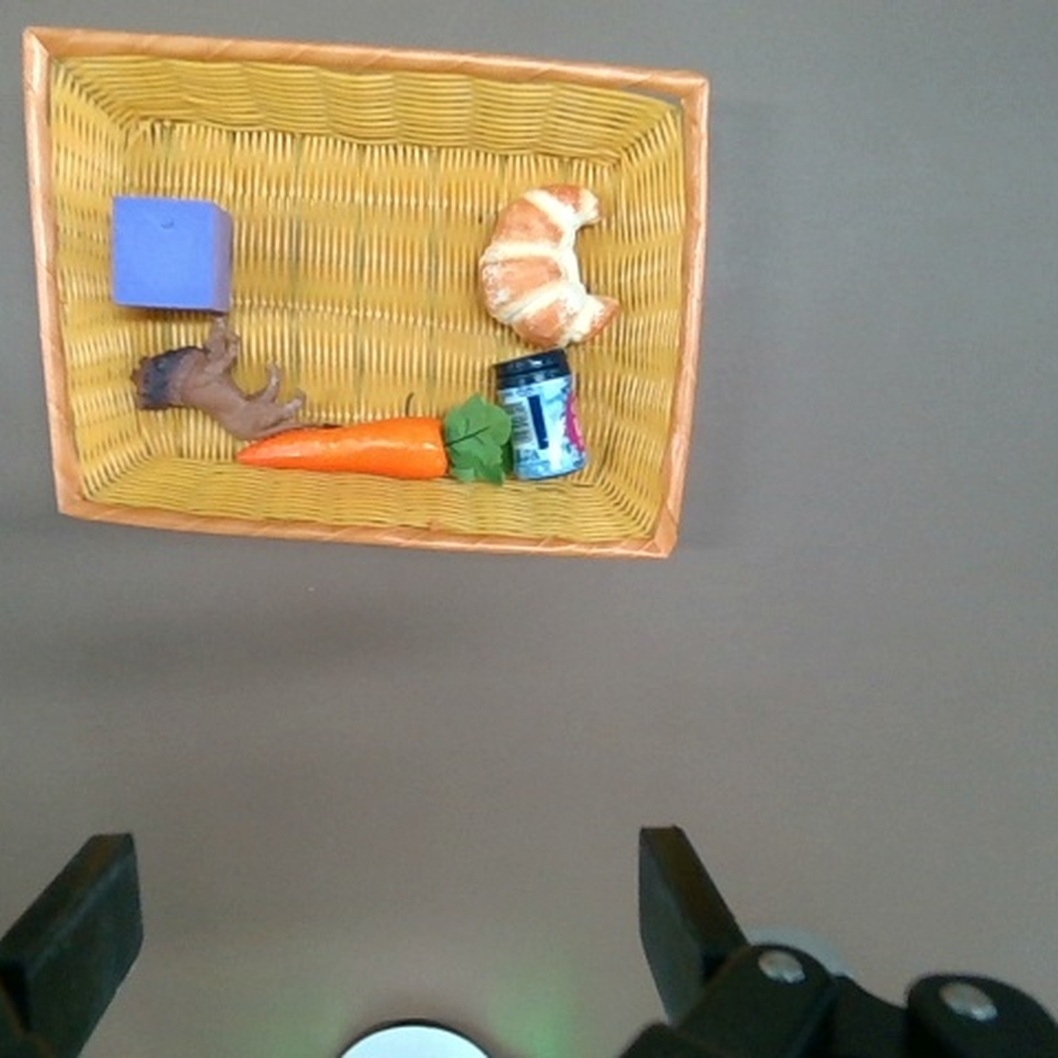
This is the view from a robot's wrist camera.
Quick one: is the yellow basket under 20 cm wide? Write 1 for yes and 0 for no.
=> 0
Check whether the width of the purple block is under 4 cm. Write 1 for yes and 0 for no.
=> 0
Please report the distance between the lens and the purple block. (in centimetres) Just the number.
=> 50.0
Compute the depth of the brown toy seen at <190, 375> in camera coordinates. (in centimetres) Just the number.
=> 54.7
